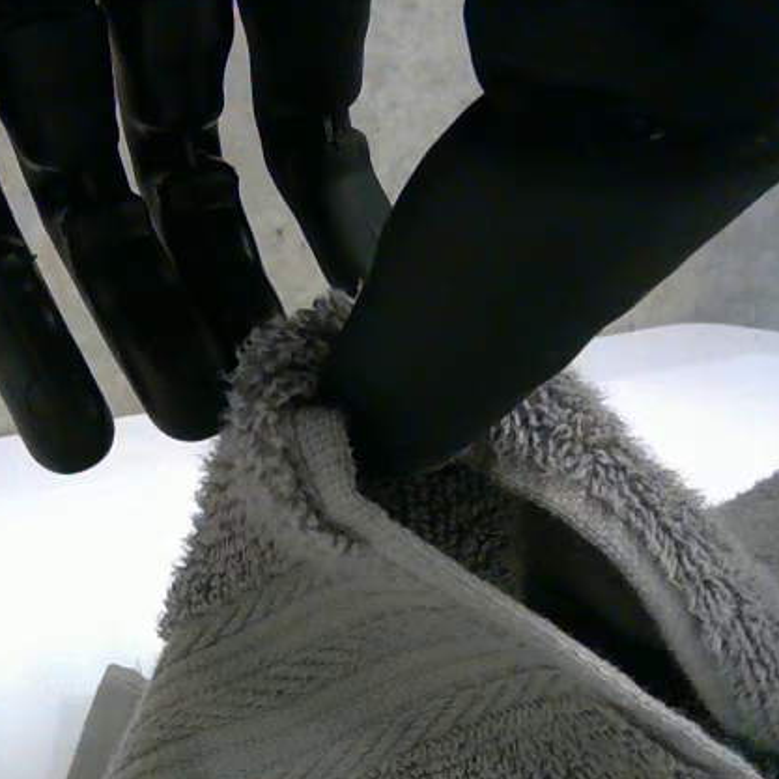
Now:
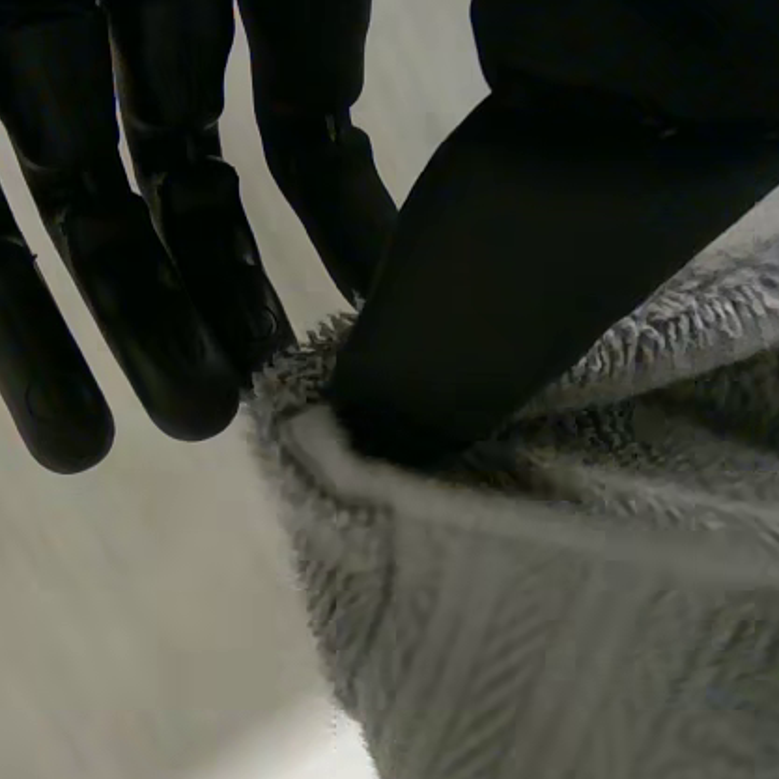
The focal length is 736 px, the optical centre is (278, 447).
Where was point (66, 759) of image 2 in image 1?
out of view
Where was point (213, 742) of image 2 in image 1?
out of view
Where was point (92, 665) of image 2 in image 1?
out of view
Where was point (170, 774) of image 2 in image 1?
out of view
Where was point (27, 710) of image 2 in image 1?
out of view
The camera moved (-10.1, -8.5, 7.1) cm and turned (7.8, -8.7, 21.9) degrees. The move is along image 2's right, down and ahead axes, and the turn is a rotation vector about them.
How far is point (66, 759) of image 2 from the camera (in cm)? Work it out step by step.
Same point in image 1: out of view, so can't triangulate
Depth ≈ 55.9 cm
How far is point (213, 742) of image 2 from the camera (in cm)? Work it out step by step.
Same point in image 1: out of view, so can't triangulate
Depth ≈ 59.0 cm
